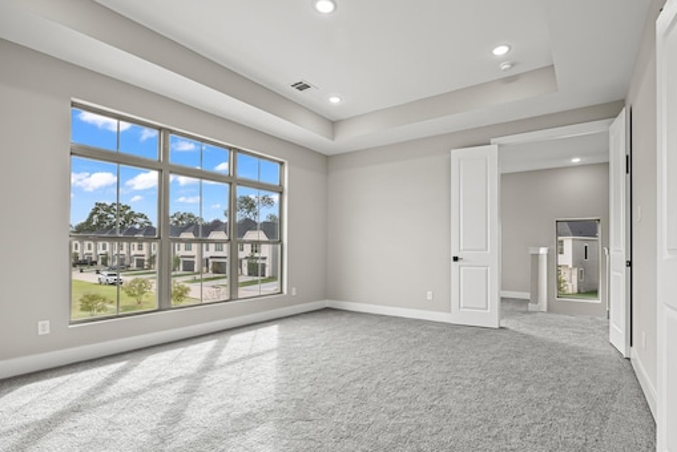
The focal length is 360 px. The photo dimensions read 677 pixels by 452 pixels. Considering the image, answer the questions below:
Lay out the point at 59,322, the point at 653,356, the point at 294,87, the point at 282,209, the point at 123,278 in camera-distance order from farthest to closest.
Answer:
the point at 282,209
the point at 294,87
the point at 123,278
the point at 59,322
the point at 653,356

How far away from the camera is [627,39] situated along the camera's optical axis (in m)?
2.92

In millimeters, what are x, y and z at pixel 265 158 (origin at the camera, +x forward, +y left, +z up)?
(5654, 1104, 1013)

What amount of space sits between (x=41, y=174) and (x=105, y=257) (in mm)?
956

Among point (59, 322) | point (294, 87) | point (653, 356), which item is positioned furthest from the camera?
point (294, 87)

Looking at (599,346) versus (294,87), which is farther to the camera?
(294,87)

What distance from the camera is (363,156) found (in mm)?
6209

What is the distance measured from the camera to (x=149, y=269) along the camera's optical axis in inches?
165

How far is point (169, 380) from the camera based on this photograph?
9.43ft

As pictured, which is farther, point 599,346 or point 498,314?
point 498,314

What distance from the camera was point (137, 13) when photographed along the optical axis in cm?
332

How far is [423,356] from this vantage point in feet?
11.4

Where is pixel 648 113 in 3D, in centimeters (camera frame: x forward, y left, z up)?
(264, -234, 84)

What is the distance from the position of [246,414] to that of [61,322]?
2.19 metres

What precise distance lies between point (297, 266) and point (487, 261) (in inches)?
116

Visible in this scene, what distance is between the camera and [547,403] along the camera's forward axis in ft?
7.69

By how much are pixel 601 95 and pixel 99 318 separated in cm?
583

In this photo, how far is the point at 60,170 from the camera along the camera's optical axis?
3.42 metres

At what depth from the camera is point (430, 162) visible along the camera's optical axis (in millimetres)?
5493

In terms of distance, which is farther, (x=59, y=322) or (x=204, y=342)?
(x=204, y=342)

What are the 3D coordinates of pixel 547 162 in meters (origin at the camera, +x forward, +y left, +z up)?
(7.33, -4.35, 1.30)

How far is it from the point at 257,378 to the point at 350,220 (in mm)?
3742

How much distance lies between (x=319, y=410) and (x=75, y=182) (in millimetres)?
3188
